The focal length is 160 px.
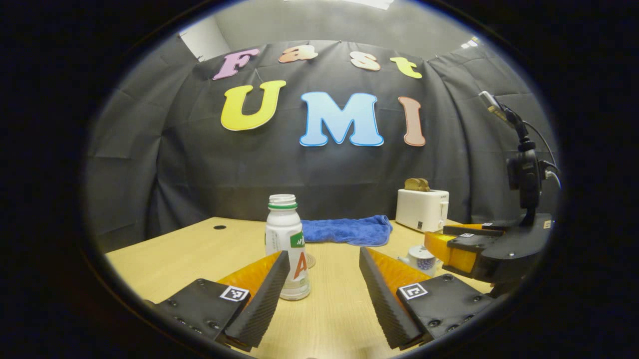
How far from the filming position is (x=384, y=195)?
687 mm

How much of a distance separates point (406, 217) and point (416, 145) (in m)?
0.420

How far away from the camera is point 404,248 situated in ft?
1.185

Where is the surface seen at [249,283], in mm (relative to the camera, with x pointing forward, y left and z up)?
(79, 47, -78)

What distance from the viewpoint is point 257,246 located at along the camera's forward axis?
42.6 centimetres

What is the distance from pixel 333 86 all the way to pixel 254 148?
0.522 meters

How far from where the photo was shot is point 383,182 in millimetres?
685

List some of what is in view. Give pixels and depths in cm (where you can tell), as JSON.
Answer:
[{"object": "white bottle", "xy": [285, 239], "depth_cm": 19.9}, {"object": "teapot", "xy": [419, 257], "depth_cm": 20.0}, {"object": "stand", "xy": [522, 175]}, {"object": "wooden table", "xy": [175, 254]}]

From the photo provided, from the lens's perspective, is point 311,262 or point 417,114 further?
point 417,114

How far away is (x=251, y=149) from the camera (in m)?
0.654

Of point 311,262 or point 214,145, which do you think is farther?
point 214,145

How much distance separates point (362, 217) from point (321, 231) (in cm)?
26.0

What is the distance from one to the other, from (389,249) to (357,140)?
1.681ft

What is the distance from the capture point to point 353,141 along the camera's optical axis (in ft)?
2.200

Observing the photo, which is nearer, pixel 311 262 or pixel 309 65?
pixel 311 262

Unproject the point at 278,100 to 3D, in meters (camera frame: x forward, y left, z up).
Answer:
(0.655, 0.197, 0.445)

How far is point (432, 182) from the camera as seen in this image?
0.702m

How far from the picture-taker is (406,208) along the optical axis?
0.585 metres
